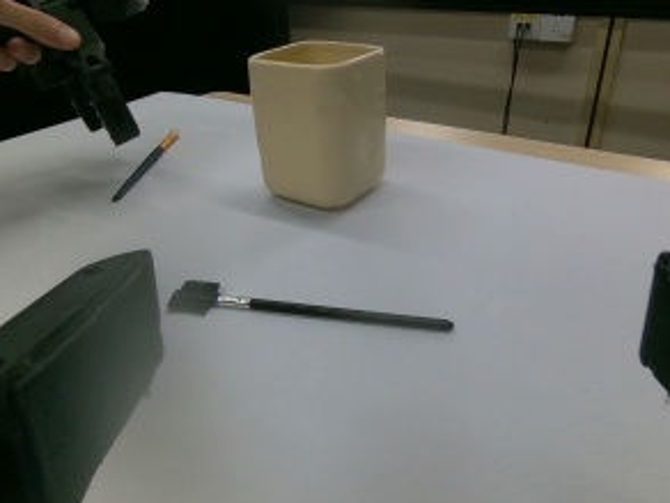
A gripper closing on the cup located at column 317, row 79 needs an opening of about 98 millimetres.
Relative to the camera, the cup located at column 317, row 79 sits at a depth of 330 millimetres.
